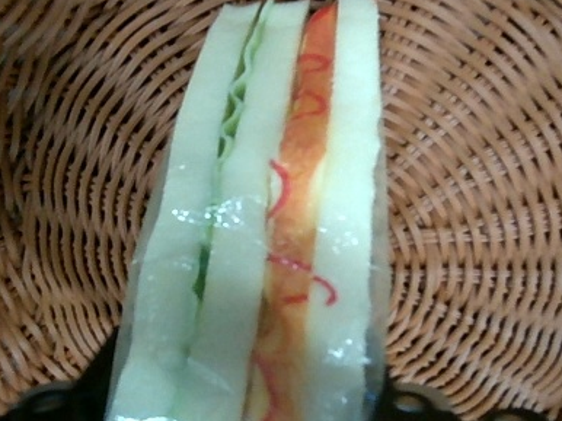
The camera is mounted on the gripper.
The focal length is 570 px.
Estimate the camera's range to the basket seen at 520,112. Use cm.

17.5 centimeters.

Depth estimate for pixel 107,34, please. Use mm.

182 millimeters.

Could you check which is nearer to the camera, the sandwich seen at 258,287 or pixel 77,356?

The sandwich seen at 258,287.

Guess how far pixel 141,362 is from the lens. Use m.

0.111 meters.

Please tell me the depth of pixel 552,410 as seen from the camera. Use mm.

208 millimeters.

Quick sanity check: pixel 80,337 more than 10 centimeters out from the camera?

Yes.

